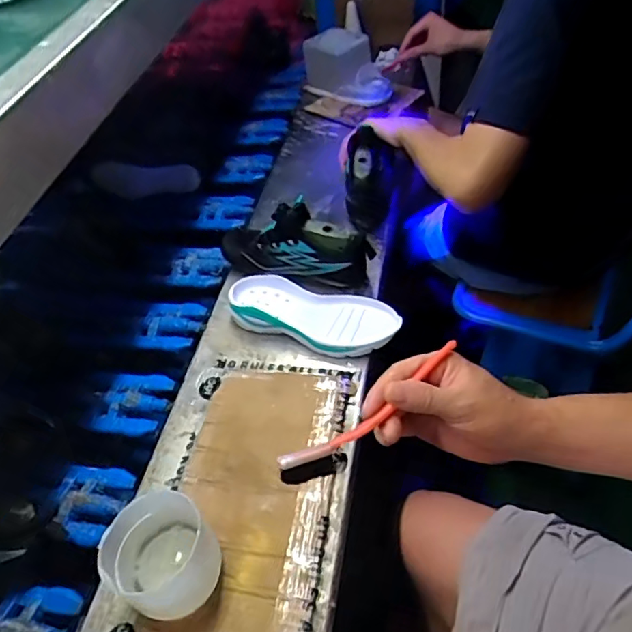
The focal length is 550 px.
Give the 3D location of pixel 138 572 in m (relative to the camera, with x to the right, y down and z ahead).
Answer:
(-0.171, 0.248, 0.528)

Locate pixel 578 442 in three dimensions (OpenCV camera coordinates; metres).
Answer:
(0.204, 0.098, 0.425)

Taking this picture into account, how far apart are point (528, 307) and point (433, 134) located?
1.399ft

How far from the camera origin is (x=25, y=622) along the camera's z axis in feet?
1.843

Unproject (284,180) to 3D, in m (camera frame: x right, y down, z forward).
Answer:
(-0.056, -0.245, 0.990)

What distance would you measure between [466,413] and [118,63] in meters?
0.530

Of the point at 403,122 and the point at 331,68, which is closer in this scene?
the point at 403,122

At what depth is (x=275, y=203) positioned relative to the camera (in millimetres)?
921

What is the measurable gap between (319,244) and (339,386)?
0.199 metres

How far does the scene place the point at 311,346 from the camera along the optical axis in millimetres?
719

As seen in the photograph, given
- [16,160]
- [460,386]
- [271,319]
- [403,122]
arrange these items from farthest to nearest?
[403,122], [271,319], [16,160], [460,386]

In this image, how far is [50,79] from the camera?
1.630 ft

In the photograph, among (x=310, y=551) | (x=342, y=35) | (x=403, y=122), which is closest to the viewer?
(x=310, y=551)

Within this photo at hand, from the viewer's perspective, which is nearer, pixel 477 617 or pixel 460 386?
pixel 460 386

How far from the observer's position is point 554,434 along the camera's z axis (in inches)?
16.59

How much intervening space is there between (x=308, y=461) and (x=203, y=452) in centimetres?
27.9

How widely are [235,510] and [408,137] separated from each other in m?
0.605

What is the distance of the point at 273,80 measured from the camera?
132.1 centimetres

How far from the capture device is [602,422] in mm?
418

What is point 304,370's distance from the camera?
69.7 cm

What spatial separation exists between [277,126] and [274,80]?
0.246m

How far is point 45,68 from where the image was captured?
0.491 m

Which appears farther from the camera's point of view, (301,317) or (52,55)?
(301,317)
